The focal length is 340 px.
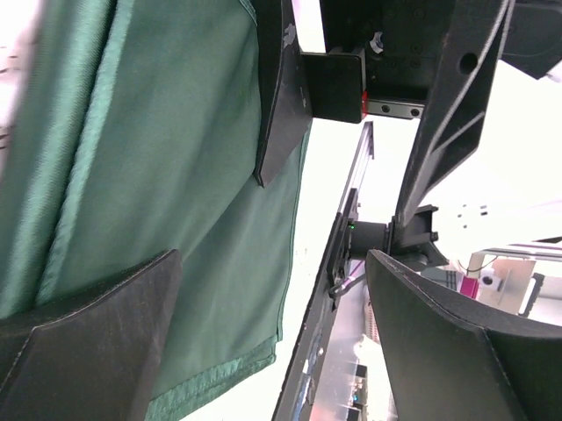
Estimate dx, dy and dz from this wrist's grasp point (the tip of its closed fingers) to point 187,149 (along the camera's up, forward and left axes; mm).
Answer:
(50, 14, 39)

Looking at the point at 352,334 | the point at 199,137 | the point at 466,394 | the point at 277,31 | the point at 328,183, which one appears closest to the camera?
the point at 466,394

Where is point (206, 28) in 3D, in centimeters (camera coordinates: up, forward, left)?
(9.3, 17.0, 3.8)

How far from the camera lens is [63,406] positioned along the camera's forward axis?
0.076m

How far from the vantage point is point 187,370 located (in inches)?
6.78

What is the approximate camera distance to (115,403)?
0.097 metres

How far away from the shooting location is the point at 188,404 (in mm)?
176

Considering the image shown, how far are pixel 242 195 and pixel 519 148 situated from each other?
610mm

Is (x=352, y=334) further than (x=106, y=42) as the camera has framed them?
Yes

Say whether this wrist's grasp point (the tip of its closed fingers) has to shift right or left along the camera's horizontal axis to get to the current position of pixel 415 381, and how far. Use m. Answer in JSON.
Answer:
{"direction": "right", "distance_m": 0.044}

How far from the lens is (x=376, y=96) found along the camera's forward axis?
24.1cm

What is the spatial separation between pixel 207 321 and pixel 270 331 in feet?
0.343

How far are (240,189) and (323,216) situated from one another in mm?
234

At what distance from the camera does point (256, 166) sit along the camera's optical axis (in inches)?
8.79

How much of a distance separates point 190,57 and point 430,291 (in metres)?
0.143

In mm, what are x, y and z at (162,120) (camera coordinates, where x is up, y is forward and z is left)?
(40, 145, 51)

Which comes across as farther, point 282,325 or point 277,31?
point 282,325

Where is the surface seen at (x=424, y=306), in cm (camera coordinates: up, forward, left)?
(-2.4, 8.9, -3.7)

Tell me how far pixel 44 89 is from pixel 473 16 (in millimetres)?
172

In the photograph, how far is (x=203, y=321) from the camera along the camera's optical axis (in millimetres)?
183

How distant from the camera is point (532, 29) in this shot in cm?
21.8

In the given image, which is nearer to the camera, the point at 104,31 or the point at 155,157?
the point at 104,31

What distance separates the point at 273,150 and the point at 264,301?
115 mm

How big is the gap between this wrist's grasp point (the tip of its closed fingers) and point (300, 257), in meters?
0.208

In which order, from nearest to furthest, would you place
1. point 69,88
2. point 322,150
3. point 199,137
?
1. point 69,88
2. point 199,137
3. point 322,150

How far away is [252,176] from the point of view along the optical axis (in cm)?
22.8

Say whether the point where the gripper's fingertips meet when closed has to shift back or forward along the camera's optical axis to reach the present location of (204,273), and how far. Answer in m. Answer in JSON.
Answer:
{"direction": "forward", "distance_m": 0.032}
